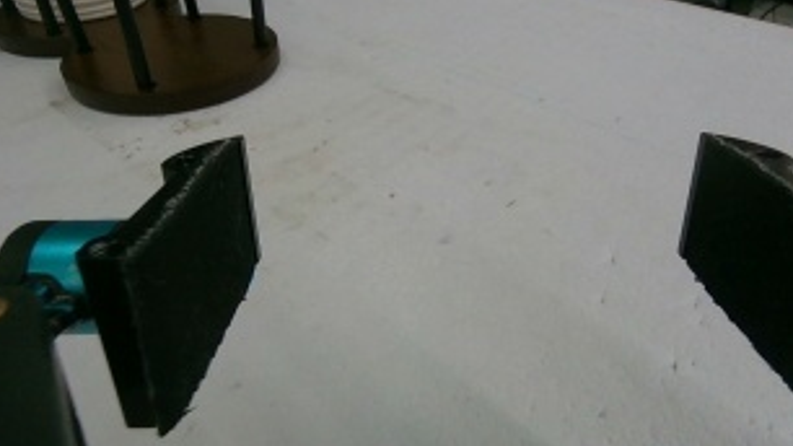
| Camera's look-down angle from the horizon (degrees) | 40 degrees |
